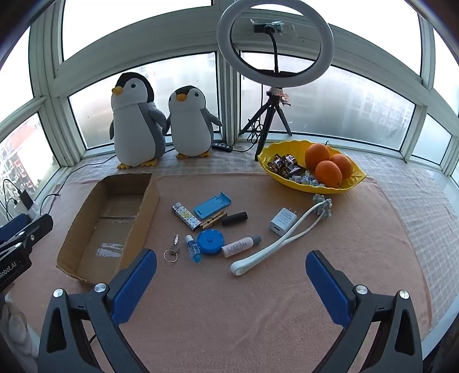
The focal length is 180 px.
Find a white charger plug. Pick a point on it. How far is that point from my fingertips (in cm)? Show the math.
Where the fingertips would meet: pixel (231, 248), depth ≈ 12.9 cm
White charger plug: pixel (283, 222), depth ≈ 31.9 cm
Ahead = object depth - fingertip depth = 31.9 - 12.9 = 19.0 cm
Right of the fingertips ≈ 9.7 cm
Down from the fingertips ≈ 0.6 cm
Distance = √(ahead² + right² + down²) = √(19.0² + 9.7² + 0.6²) = 21.3 cm
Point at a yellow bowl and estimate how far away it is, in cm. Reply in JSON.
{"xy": [297, 148], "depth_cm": 48.5}
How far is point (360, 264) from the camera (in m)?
0.262
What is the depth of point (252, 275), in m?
0.272
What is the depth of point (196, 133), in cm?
46.5
